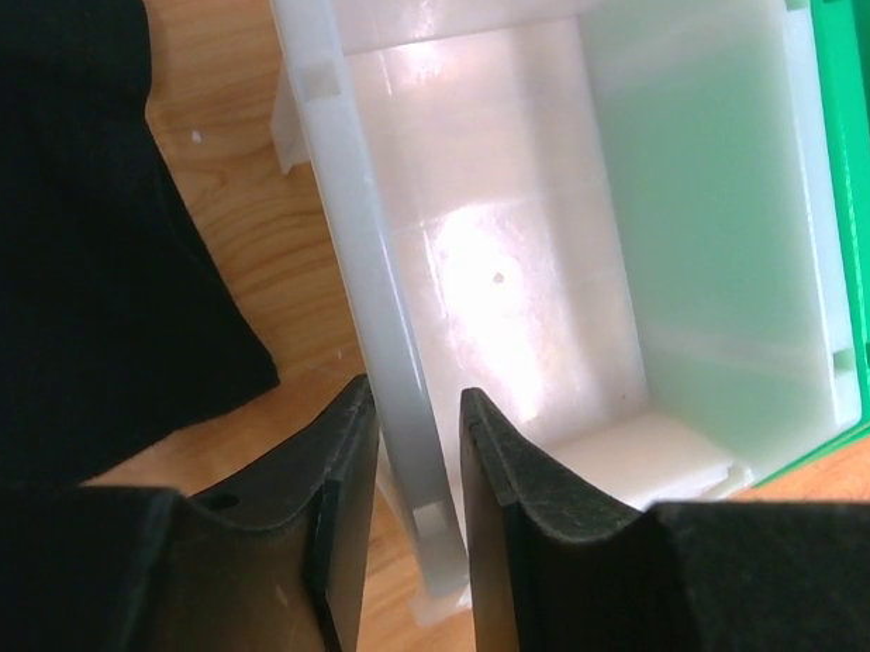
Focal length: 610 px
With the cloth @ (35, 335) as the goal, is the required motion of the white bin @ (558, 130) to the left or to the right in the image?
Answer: left
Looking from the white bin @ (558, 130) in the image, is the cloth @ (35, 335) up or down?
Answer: down
